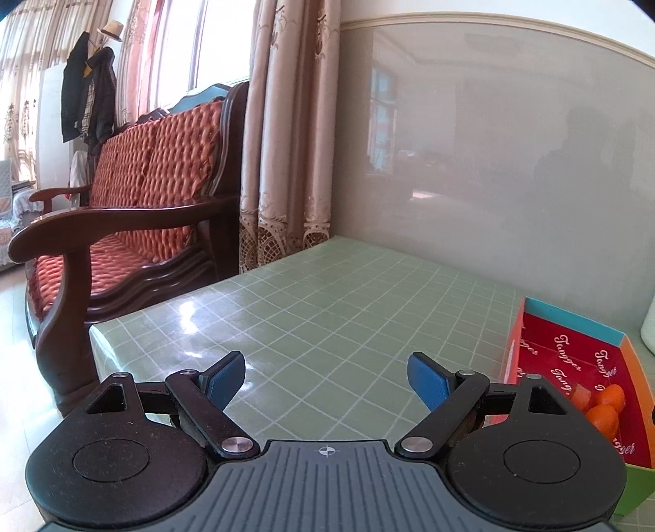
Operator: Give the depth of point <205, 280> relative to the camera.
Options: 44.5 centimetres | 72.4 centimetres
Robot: 72.4 centimetres
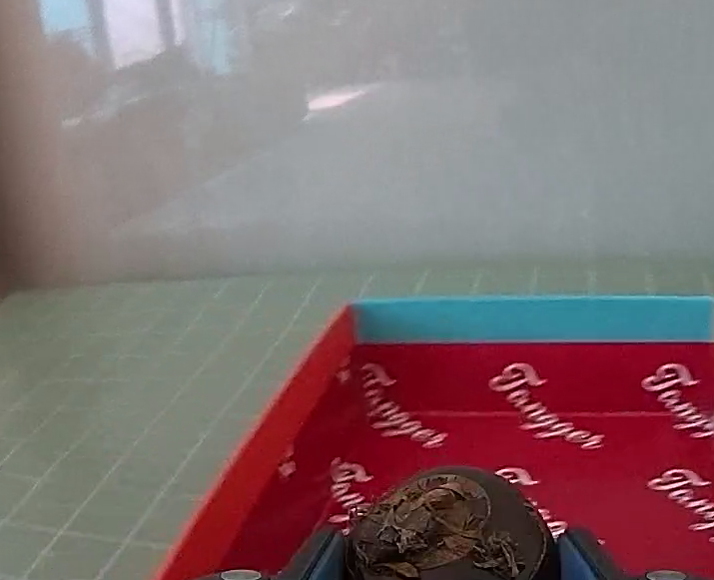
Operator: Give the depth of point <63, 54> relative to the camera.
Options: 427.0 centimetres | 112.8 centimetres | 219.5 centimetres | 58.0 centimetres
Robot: 58.0 centimetres
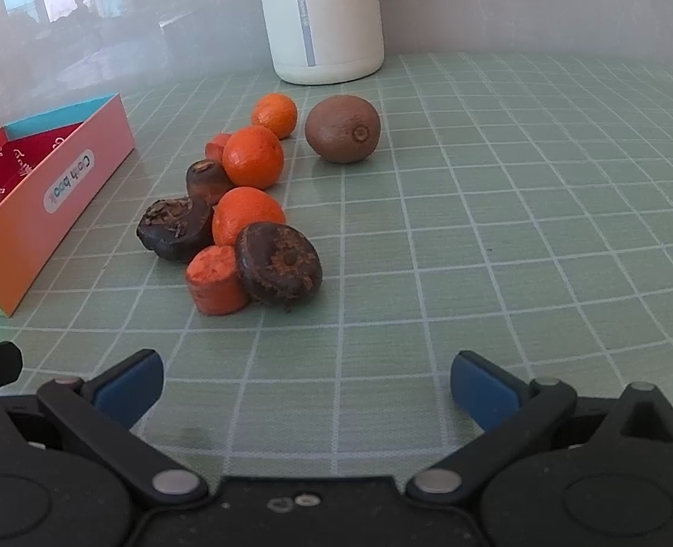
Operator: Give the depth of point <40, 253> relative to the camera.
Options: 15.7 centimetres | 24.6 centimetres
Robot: 24.6 centimetres
